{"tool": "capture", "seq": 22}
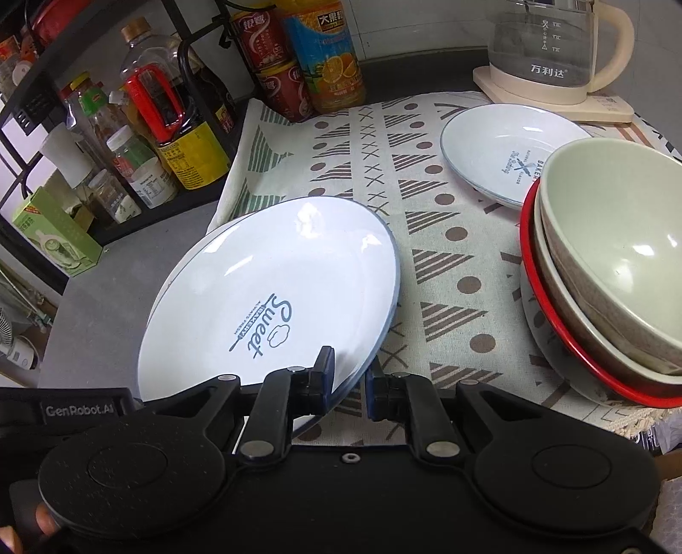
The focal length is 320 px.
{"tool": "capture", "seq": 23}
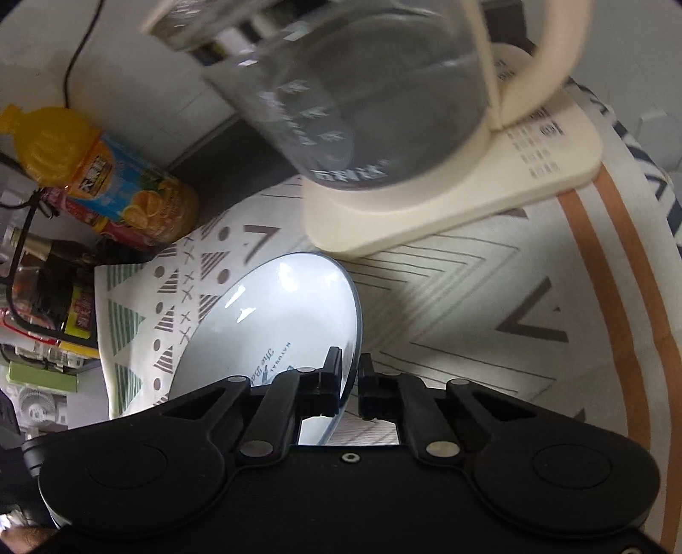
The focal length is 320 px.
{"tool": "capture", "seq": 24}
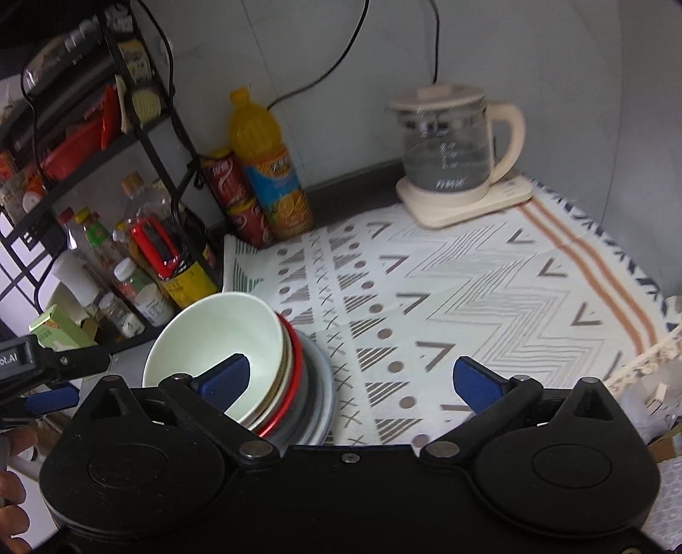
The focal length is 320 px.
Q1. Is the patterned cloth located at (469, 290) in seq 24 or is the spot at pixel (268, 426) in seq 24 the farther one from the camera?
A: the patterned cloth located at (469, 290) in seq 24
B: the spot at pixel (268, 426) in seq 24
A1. A

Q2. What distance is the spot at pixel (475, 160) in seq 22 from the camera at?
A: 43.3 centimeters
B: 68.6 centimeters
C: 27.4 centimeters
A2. C

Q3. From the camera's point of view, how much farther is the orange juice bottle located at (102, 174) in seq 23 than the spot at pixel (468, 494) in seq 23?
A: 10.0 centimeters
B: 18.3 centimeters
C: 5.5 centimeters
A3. B

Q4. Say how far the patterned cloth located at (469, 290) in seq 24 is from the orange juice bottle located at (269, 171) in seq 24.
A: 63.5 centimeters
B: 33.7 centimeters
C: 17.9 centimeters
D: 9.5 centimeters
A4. B

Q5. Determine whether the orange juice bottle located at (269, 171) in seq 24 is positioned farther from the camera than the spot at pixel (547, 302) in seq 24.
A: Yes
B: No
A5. A

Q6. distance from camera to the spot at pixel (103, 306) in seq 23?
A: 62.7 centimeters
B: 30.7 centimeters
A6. B

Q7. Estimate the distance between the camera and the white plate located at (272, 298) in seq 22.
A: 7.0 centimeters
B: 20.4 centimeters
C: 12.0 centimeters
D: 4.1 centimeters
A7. B

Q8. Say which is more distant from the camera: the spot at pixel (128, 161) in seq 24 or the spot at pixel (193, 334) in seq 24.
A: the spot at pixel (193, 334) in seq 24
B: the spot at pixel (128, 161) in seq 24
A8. B

